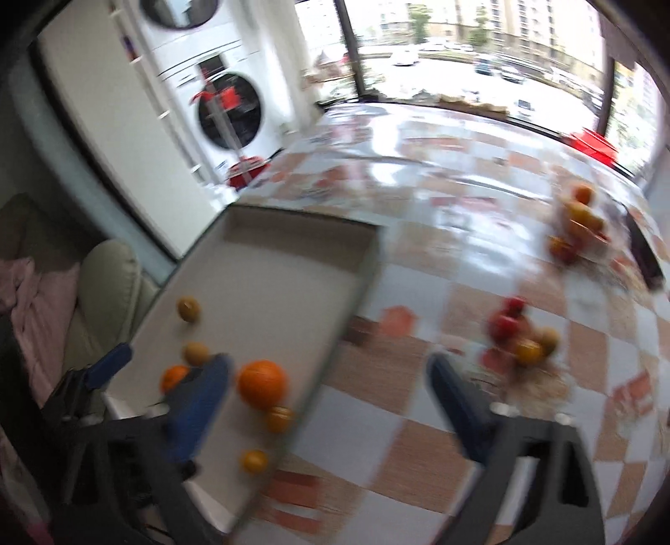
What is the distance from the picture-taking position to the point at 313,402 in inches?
7.34

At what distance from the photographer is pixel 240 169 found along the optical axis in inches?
46.66

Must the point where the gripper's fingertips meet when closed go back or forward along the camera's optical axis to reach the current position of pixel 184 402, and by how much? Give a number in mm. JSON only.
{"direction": "back", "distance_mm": 59}

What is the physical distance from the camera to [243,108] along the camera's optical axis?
3.867ft

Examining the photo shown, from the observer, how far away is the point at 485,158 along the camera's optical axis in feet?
1.02

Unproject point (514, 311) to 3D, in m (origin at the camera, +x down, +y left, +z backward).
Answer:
(0.020, -0.151, -0.170)

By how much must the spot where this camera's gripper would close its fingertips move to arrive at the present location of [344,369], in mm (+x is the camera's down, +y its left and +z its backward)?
(29, -11, -68)

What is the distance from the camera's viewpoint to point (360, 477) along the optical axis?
14.7 cm

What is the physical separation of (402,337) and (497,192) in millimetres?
237

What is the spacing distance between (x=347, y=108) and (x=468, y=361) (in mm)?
591

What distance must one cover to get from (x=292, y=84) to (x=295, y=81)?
0.072 ft

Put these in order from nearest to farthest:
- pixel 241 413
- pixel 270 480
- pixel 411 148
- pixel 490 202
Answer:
pixel 270 480 < pixel 241 413 < pixel 490 202 < pixel 411 148

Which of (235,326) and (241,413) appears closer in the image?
(241,413)

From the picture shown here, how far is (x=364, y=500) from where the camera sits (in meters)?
0.14

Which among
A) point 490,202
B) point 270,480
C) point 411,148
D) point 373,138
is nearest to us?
point 270,480

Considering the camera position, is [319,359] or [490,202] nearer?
[319,359]

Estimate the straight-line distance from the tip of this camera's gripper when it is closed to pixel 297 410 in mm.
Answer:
64

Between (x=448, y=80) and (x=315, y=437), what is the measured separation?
2506mm

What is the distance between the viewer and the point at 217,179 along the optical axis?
4.098 ft

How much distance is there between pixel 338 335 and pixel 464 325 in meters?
0.11

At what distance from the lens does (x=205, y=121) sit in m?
1.02

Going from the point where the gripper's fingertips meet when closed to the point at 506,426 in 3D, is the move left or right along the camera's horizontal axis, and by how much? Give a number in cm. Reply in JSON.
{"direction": "right", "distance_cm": 5.4}

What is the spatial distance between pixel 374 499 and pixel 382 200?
0.30m

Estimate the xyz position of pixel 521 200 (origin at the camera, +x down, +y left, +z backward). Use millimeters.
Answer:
(-112, -250, -252)

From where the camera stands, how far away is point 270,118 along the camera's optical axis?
4.632ft

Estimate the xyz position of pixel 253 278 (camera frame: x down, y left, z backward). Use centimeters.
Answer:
(-0.8, 7.9, -26.6)

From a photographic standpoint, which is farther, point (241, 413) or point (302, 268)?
point (302, 268)
